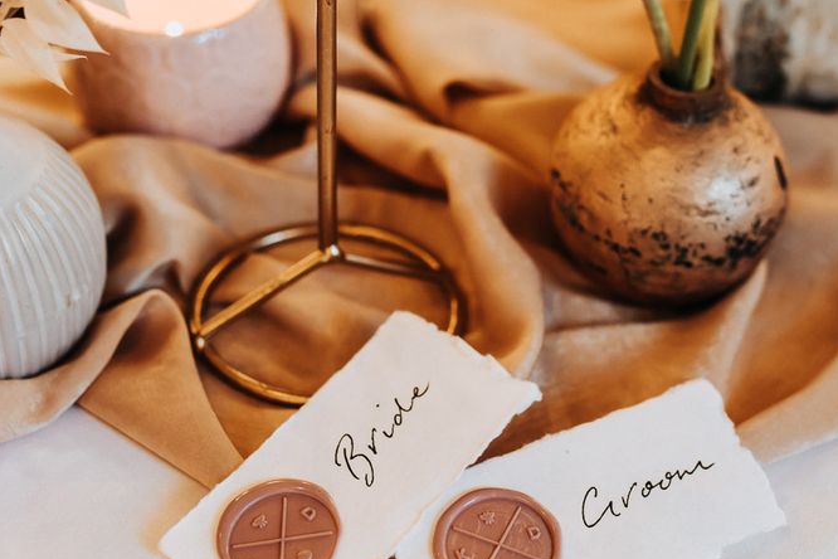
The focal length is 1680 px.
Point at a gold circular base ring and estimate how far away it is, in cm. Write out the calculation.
Location: (306, 266)
Edges: (190, 326), (434, 256)
Span in the image = sqrt((434 - 190)^2 + (326 - 256)^2) = 254 px
Actual span: about 6.7 cm
Distance from the camera = focal length * actual span / span in the image = 1680 * 6.7 / 254 = 44.3 cm
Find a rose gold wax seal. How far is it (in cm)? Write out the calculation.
Location: (497, 544)
Edges: (434, 534), (560, 553)
Span in the image = sqrt((560 - 434)^2 + (553 - 534)^2) = 127 px
Actual span: about 2.9 cm
Distance from the camera = focal length * actual span / span in the image = 1680 * 2.9 / 127 = 38.4 cm
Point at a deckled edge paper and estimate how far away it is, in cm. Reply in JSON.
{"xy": [608, 513], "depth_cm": 38.9}
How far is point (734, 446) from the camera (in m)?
0.402
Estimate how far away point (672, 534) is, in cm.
38.5
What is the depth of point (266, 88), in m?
0.473
